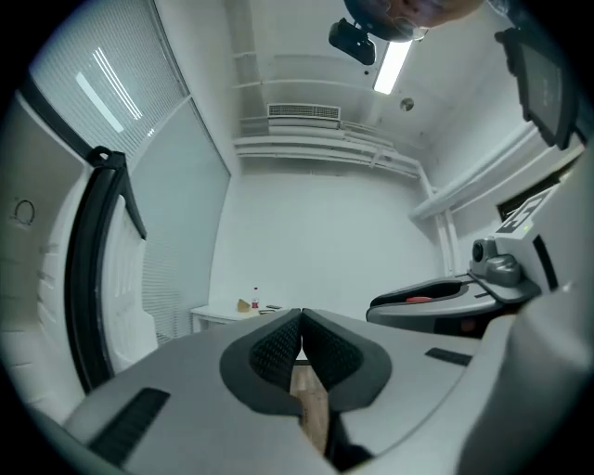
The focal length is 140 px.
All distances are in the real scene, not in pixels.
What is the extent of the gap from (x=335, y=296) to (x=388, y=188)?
1.944 meters

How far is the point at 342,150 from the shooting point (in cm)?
176.8

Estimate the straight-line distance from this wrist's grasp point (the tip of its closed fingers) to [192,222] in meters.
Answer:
1.333

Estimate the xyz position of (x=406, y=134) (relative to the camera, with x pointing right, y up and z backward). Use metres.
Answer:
(1.828, 1.790, -1.724)

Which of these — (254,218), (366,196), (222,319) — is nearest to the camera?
(222,319)

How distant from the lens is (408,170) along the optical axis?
1.788 metres

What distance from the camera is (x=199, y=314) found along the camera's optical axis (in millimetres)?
959

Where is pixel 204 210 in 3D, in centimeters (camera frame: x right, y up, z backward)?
(-92.5, 28.2, -120.2)

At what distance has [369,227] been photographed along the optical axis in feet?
6.119

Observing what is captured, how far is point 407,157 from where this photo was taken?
5.452ft

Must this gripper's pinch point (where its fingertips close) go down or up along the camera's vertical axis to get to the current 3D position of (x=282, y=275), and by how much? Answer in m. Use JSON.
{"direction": "down", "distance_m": 0.380}

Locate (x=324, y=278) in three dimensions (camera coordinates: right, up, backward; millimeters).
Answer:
(303, -486, -1653)

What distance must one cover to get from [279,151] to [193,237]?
4.928 ft

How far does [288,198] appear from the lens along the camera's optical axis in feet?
6.282

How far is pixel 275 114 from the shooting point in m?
1.329

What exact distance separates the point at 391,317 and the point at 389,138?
8.735ft

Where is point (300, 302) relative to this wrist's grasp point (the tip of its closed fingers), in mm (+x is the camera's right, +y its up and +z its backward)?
(1, -702, -1455)

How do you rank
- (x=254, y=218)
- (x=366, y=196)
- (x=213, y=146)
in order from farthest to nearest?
(x=366, y=196)
(x=254, y=218)
(x=213, y=146)

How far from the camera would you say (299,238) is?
1769 millimetres

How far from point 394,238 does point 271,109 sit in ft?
7.816

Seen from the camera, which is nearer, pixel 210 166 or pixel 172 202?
pixel 172 202

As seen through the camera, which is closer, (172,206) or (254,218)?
(172,206)

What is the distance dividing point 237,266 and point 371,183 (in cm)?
237.3

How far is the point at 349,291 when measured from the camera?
162.3 centimetres

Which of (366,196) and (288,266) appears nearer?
(288,266)

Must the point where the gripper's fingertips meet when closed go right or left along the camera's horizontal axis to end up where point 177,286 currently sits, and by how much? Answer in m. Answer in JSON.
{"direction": "left", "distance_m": 0.958}

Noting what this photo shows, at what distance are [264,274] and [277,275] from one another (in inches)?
5.72
